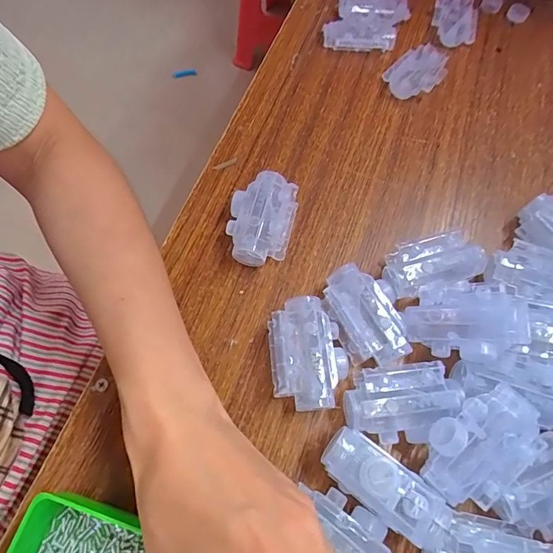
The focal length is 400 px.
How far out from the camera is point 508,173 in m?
0.336

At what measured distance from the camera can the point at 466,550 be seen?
0.697 ft

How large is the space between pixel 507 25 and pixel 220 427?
47.5cm

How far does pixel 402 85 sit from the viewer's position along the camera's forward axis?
14.27 inches

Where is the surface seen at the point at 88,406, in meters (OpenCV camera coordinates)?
(-0.119, 0.082, 0.255)

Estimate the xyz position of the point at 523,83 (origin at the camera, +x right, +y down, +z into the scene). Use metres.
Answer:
(0.230, -0.179, 0.375)

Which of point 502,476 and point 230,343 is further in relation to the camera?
point 230,343

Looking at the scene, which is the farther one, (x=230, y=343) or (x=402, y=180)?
(x=402, y=180)

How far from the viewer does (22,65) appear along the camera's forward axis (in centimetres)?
24.5

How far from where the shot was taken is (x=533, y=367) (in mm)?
249

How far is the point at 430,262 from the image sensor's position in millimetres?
272

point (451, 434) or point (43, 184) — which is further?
point (43, 184)

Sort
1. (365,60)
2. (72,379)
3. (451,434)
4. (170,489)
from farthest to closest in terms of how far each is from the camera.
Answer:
(365,60), (72,379), (451,434), (170,489)

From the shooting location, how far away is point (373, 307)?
0.859ft

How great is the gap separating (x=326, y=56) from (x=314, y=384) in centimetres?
30.2

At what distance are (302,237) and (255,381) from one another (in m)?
0.113

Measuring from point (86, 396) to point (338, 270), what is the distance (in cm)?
18.3

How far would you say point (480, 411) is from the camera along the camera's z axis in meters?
0.223

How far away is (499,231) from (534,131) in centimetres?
11.5

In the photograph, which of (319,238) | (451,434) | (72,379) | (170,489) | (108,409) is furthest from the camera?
(72,379)

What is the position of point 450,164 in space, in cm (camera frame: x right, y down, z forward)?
(14.5, -9.4, 33.8)

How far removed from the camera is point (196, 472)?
173 millimetres

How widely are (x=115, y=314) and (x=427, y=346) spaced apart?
19.3 cm
